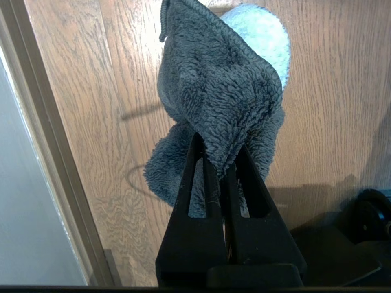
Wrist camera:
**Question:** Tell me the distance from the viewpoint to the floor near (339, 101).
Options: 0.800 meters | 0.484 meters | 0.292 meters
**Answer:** 0.484 meters

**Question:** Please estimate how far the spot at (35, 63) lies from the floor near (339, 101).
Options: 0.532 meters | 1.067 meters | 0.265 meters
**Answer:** 0.532 meters

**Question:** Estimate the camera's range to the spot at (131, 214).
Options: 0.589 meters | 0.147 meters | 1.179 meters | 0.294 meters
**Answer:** 0.589 meters

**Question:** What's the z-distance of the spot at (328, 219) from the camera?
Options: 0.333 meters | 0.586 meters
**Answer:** 0.586 meters

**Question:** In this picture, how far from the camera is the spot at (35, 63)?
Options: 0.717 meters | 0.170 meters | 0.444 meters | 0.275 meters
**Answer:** 0.444 meters

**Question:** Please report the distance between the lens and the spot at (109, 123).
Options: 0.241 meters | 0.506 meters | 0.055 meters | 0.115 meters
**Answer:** 0.506 meters

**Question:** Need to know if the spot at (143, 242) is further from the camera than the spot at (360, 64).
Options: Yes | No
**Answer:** Yes

